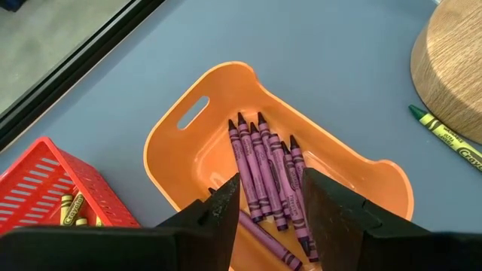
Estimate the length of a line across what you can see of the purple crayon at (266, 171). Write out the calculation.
True size ≈ 9.1 cm
Edges: (252, 122), (284, 230)
Size in pixels = √((284 − 252)² + (230 − 122)²) = 113 px
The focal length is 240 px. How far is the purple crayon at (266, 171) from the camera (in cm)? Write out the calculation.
Distance from the camera = focal length × true size ÷ size in pixels = 240 × 9.1 ÷ 113 = 19.3 cm
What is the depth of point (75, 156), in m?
0.262
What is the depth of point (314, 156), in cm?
19.8
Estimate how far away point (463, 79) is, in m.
0.164
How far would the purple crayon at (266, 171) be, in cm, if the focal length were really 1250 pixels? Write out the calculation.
Distance from the camera = focal length × true size ÷ size in pixels = 1250 × 9.1 ÷ 113 = 100.7 cm
